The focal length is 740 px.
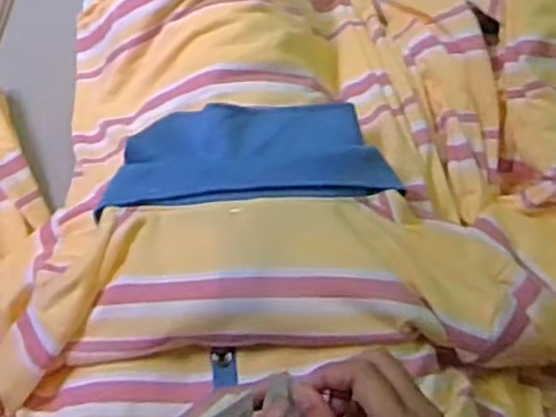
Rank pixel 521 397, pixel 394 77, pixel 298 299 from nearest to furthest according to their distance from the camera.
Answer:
pixel 298 299 → pixel 521 397 → pixel 394 77

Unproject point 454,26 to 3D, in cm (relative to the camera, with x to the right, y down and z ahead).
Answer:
(16.3, -17.0, 69.1)

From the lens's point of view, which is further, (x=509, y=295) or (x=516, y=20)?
(x=516, y=20)

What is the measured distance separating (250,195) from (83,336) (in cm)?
16.2

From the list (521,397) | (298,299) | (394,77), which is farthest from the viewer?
(394,77)

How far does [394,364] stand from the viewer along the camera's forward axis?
41.6cm

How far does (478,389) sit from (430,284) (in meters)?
0.092

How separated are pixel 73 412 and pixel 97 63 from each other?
0.345 metres

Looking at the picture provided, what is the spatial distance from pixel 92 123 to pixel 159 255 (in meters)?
0.220

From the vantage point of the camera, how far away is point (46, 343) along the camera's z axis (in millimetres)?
547

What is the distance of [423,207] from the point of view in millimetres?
620

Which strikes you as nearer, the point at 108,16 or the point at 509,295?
the point at 509,295

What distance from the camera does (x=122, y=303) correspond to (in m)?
0.551

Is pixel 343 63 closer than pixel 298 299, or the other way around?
pixel 298 299

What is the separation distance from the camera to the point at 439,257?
571 mm

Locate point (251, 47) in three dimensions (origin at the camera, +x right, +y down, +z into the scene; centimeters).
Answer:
(-2.3, -13.8, 62.4)

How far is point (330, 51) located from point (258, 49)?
11.4cm

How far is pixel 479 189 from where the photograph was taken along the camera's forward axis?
0.652m

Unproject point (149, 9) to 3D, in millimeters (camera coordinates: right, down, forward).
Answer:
(-121, -187, 672)

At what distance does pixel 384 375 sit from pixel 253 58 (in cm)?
30.7

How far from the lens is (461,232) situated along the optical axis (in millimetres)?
589

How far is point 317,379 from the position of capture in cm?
41.9

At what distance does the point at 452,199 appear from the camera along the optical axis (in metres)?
0.651
